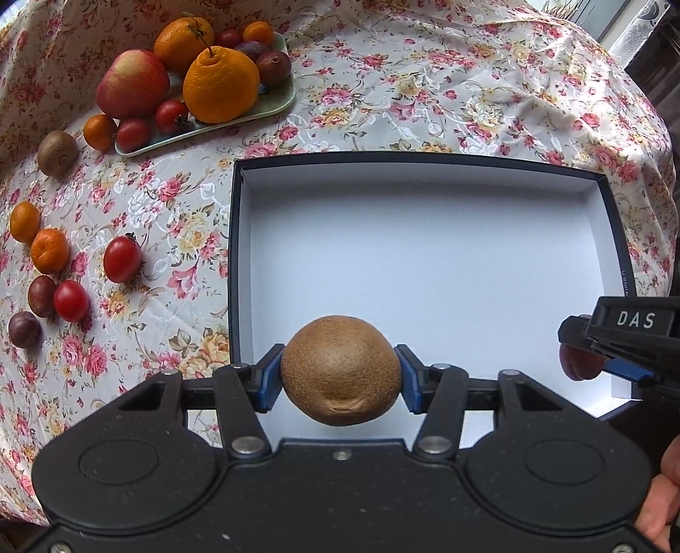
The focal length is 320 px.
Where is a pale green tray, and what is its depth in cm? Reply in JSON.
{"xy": [271, 105], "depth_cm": 25.8}
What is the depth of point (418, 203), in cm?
23.5
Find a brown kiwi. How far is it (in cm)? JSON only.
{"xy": [340, 370], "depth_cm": 10.5}
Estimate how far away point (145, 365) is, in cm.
20.0
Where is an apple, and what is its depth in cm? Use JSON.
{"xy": [131, 82], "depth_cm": 19.5}
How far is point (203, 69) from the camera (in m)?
0.193
